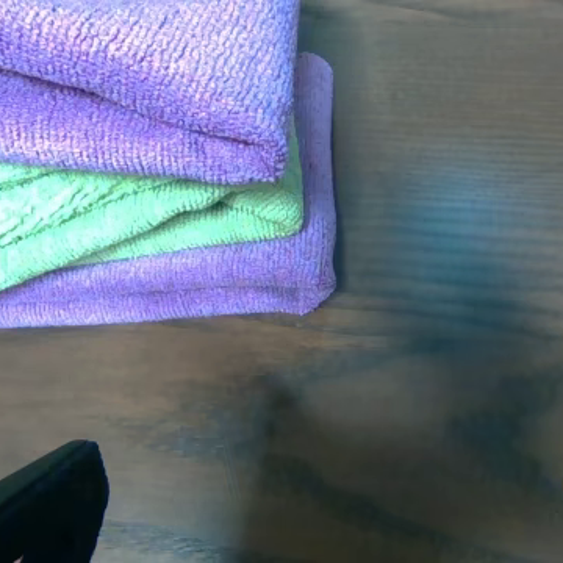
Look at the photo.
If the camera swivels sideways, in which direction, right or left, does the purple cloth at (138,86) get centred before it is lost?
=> left
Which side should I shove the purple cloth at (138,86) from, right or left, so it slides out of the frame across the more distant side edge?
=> left
